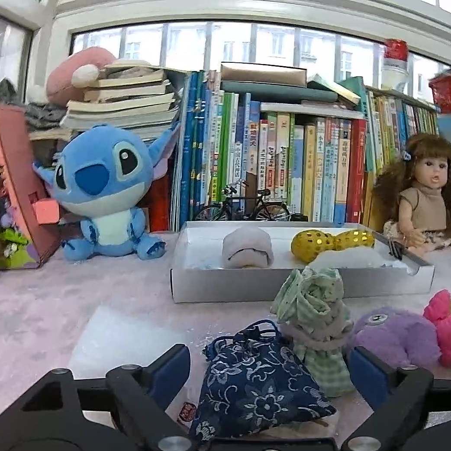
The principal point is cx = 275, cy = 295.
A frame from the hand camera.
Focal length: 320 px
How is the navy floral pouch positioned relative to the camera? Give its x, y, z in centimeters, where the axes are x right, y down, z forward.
(-0.7, 5.8, 16.0)
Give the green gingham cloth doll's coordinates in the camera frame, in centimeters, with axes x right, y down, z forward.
(2.3, 2.2, 18.5)
